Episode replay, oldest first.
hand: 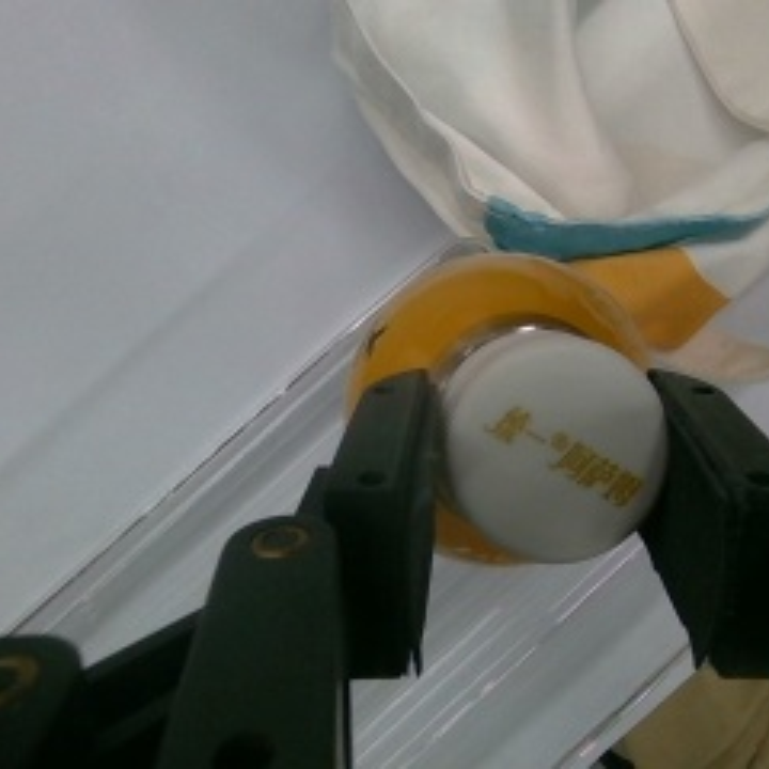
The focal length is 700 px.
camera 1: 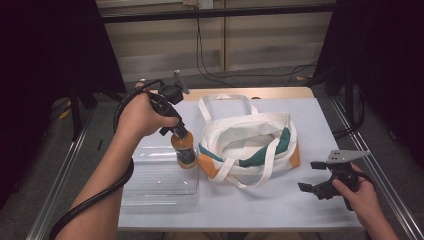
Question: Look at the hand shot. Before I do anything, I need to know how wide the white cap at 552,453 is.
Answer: 2.9cm

